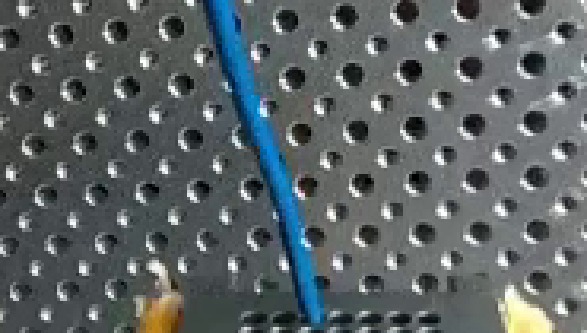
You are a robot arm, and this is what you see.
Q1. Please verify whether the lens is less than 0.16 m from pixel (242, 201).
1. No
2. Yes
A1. 1.

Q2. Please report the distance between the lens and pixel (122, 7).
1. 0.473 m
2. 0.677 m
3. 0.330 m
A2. 3.

